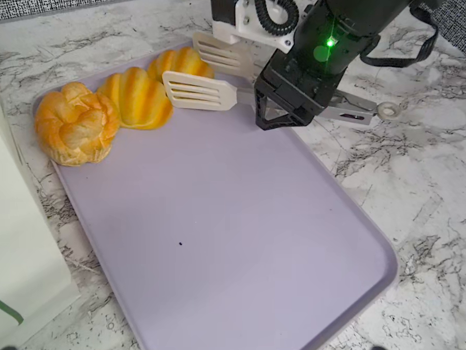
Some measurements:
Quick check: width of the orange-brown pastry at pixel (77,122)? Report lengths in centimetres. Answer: 8.2 cm
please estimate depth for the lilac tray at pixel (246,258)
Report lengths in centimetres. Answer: 34.4 cm
